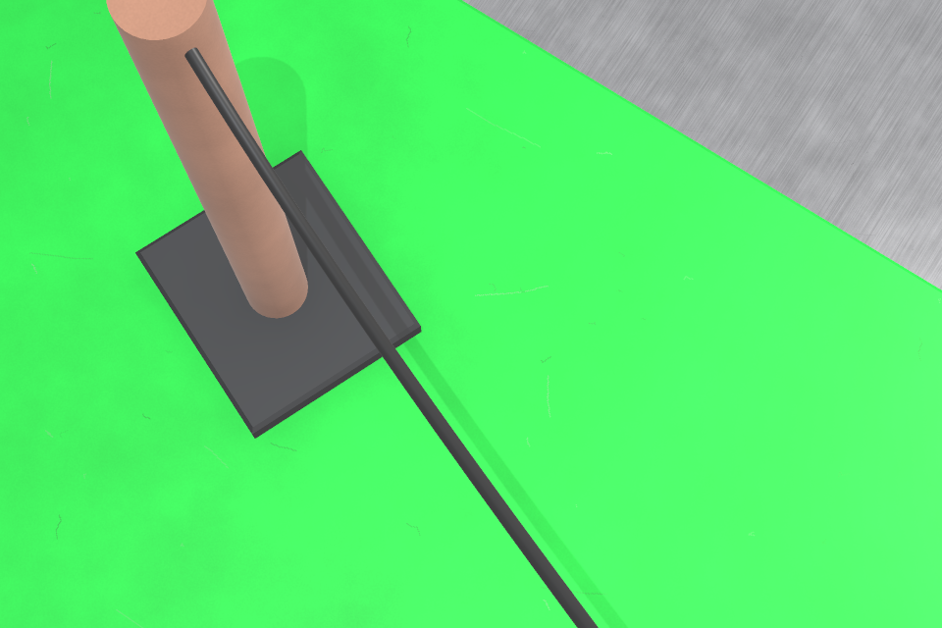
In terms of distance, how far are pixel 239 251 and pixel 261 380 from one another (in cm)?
10.7

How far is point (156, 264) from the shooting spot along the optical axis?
0.778m

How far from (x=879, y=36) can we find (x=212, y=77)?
131.2cm

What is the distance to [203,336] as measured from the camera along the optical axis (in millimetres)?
770

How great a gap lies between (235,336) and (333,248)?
5.9 cm

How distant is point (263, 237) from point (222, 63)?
6.12 inches

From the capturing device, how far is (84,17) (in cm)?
82.4

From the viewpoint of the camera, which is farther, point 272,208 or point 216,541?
point 216,541

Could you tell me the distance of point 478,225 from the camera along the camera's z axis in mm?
798

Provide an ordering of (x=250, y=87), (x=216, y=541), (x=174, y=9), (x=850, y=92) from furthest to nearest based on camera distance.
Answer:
(x=850, y=92), (x=250, y=87), (x=216, y=541), (x=174, y=9)

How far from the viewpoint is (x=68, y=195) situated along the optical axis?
802mm

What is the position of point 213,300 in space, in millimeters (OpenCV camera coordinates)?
(-116, -6, 774)

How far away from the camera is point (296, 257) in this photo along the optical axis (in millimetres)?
725

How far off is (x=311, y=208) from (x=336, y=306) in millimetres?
48

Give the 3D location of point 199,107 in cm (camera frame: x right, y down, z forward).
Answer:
(-8.3, -6.3, 52.4)

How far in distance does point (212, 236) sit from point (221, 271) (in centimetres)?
1.7

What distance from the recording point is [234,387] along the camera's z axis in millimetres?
764

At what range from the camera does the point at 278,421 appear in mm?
769

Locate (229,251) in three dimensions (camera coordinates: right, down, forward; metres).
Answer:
(-0.095, -0.025, 0.680)

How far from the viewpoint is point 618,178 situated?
80.4cm

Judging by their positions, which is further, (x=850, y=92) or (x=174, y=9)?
(x=850, y=92)

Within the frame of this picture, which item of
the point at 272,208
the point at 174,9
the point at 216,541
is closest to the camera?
the point at 174,9
